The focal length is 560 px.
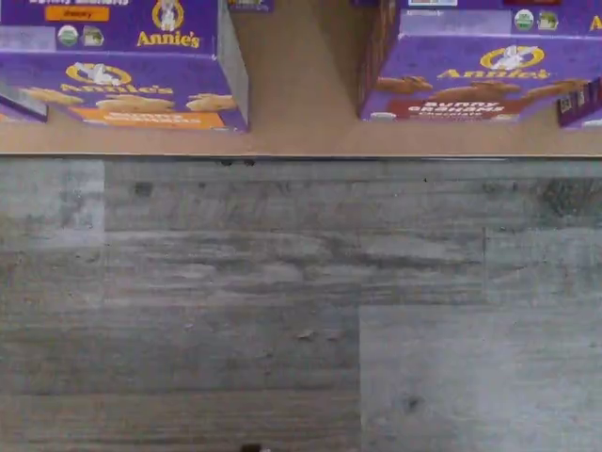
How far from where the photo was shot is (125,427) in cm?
55.2

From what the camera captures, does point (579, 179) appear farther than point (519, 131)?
Yes

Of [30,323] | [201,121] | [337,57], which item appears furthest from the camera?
[30,323]

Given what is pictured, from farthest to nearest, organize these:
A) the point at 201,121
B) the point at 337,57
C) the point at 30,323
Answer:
1. the point at 30,323
2. the point at 337,57
3. the point at 201,121

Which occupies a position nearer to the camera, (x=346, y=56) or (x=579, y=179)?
(x=346, y=56)

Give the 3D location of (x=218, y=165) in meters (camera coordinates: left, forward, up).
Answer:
(0.089, 0.558, 0.070)

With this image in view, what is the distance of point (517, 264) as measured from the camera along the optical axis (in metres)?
0.561

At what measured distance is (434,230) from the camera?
0.561 meters

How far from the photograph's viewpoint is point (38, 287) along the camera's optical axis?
55.3 cm

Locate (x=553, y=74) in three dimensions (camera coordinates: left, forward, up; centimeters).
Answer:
(-14.9, 34.8, 9.8)

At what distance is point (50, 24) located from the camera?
28.7 centimetres

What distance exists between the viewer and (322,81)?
19.32 inches

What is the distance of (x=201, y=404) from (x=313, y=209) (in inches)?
8.62

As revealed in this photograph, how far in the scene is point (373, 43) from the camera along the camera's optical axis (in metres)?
0.387

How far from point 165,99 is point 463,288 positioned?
0.342 metres

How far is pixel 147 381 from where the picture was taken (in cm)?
55.3

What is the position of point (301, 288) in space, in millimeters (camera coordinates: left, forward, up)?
(8, 557, -52)

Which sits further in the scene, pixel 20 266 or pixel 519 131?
pixel 20 266

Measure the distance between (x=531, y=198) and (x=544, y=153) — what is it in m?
0.079

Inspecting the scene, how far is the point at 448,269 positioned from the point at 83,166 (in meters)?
0.371

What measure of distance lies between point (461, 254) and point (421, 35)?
1.017ft

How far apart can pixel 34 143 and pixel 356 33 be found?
0.954ft

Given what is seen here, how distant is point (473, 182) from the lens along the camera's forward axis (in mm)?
563
